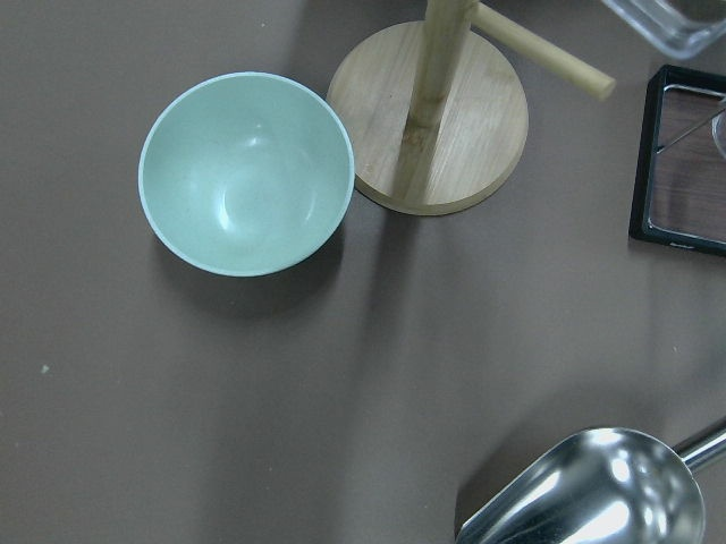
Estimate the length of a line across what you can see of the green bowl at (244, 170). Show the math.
Real size ≈ 13.4 cm
Edges: (138, 175), (353, 175)
Size in the image = 353 - 138 = 215 px
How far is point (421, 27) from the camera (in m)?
0.399
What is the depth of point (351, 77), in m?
0.391
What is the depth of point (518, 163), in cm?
39.1
